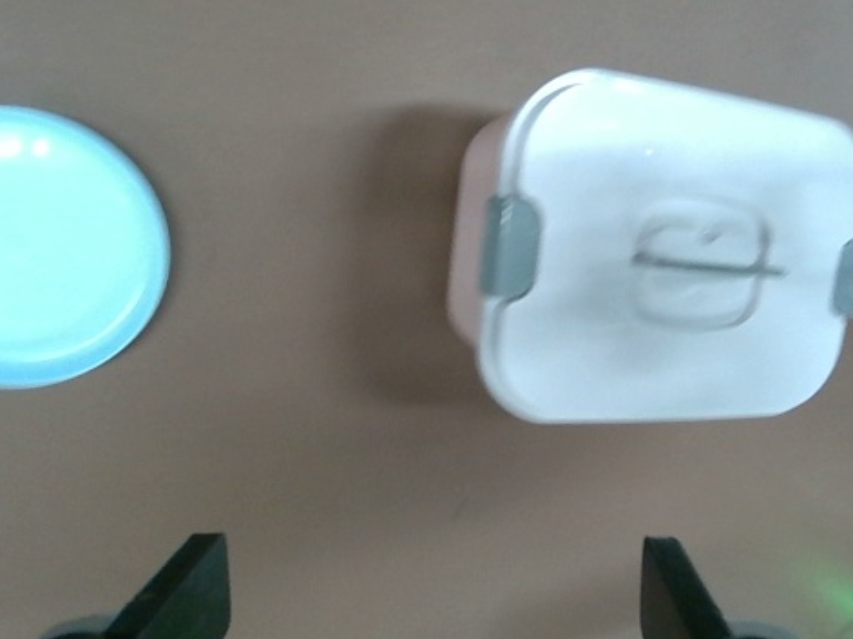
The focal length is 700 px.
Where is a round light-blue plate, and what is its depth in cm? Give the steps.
Pixel: (31, 243)
Edges: (31, 109), (31, 386)
Apparent size = 386 - 109 = 277 px
Actual size ≈ 18.7 cm
Distance from the camera = focal length * actual size / apparent size = 700 * 18.7 / 277 = 47.3 cm
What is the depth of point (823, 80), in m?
0.715
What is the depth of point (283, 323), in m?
0.557
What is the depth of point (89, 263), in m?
0.489
